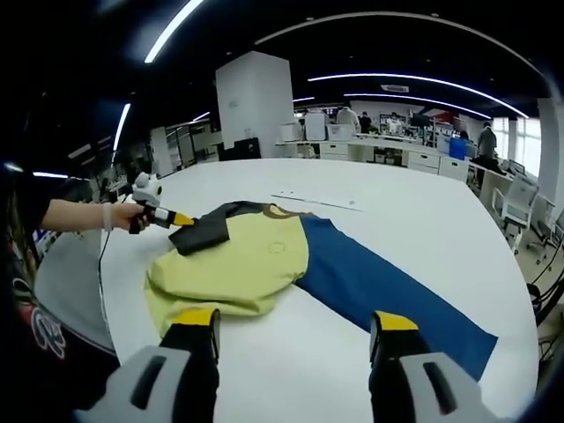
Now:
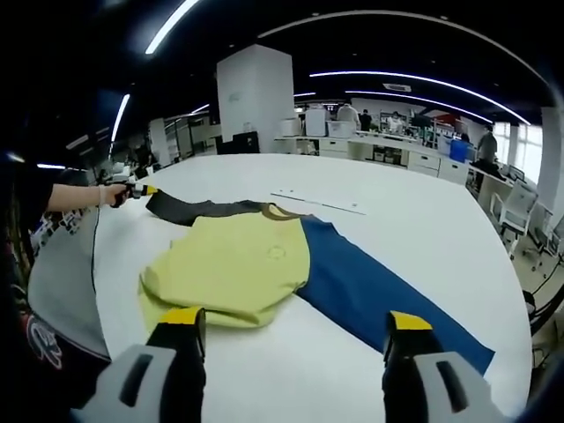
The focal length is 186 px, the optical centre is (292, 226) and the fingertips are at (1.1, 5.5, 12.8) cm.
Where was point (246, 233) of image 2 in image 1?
[248, 232]
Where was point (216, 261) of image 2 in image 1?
[219, 256]
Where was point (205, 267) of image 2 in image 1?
[209, 262]
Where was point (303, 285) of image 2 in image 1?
[302, 275]
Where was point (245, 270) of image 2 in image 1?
[247, 264]
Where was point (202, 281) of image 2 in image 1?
[205, 274]
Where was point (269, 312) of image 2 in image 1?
[269, 300]
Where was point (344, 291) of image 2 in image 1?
[341, 281]
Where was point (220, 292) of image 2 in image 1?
[223, 283]
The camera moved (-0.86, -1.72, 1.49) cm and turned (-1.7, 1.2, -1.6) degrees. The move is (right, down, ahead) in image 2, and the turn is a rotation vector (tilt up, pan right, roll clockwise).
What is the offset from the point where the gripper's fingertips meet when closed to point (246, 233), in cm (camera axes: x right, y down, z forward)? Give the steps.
Match in image 1: (248, 232)
Lens distortion: small
Without the rotation = (248, 232) rotated by (1.7, -1.2, 1.6) degrees = (244, 225)
Parallax in y = 225 - 233 = -8 px, too small to triangulate
Depth by eye ~ 36.5 cm
Right of the camera ~ -9.2 cm
Down from the camera ~ 1.6 cm
Offset = (right, down, depth) - fingertips = (-9.2, 1.6, 36.5) - (1.1, 5.5, 12.8) = (-10.3, -3.9, 23.7) cm
If I closed now, would that point be between the fingertips? no
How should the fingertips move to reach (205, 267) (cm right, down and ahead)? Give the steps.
Match in image 1: (209, 262)
Lens distortion: small
Without the rotation = (209, 262) rotated by (1.7, -1.2, 1.6) degrees = (204, 254)
Parallax in y = 254 - 267 = -13 px
Pixels from centre = 254 - 226 = 28 px
Depth = (focal length * move down - pixels from centre * move ahead) / parallax = (186 * (-1.72) - 28 * 1.49) / (-13) = (-319.92 - 41.72) / (-13) = -361.64 / (-13) = 27.8 cm
Right of the camera ~ -14.2 cm
Down from the camera ~ 6.8 cm
Offset = (right, down, depth) - fingertips = (-14.2, 6.8, 27.8) - (1.1, 5.5, 12.8) = (-15.3, 1.3, 15.0) cm
If I closed now, would that point be between the fingertips? no
